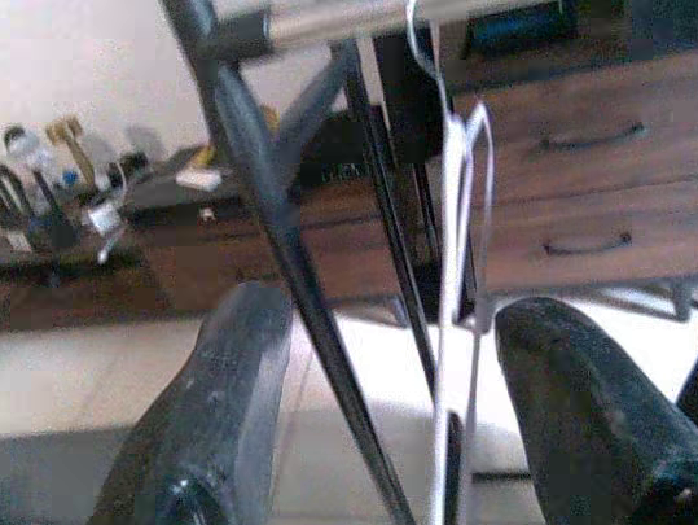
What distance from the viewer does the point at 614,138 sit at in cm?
74.1

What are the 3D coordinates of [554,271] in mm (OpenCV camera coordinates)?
(362, 17, 914)

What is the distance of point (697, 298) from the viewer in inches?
38.28

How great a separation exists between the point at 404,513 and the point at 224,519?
1.948 ft

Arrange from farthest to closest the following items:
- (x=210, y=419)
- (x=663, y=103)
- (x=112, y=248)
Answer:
1. (x=112, y=248)
2. (x=663, y=103)
3. (x=210, y=419)

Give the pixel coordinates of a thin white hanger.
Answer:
[456, 214]

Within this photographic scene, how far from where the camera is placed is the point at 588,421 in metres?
0.068

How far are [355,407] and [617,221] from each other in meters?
0.593

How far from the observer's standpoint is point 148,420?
6.4 cm

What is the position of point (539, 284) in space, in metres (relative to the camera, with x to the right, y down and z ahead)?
(0.343, 0.041, 0.938)

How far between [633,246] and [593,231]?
0.074 metres

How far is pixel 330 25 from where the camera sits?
23.6 centimetres

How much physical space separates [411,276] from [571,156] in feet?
1.083

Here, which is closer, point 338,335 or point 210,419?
point 210,419

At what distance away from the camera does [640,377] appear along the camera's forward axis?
2.88 inches

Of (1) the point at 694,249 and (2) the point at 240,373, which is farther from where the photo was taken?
(1) the point at 694,249

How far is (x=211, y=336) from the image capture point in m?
0.078

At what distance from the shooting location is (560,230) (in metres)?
0.863
